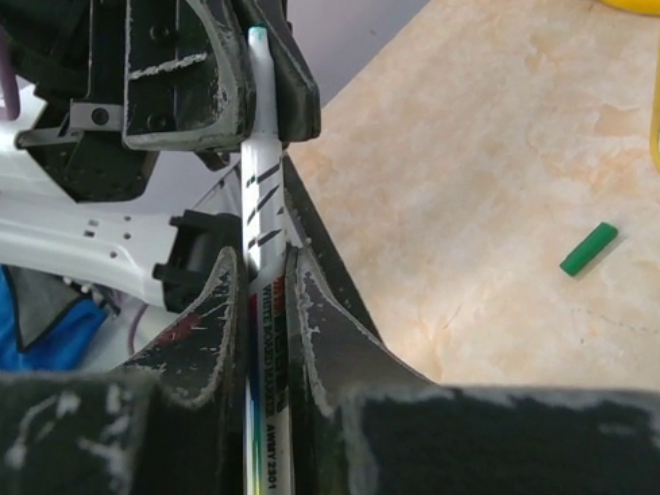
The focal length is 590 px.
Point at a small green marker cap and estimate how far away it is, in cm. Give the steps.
Position in the image: (602, 236)
Edge pixels: (565, 272), (612, 225)
Span in the image = √((612 − 565)² + (272 − 225)²) = 66 px
Actual span ≈ 4.3 cm
Depth = focal length × actual span ÷ span in the image = 590 × 4.3 ÷ 66 = 38.4 cm
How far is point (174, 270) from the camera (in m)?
0.45
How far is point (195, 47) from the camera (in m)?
0.18
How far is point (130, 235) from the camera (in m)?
0.46
